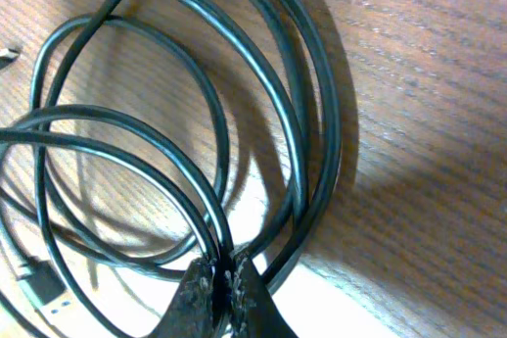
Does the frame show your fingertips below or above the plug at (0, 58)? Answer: Below.
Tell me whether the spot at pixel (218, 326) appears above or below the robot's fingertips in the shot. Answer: Below.
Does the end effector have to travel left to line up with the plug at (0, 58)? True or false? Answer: True.
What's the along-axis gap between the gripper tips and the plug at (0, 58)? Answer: 0.116 m.
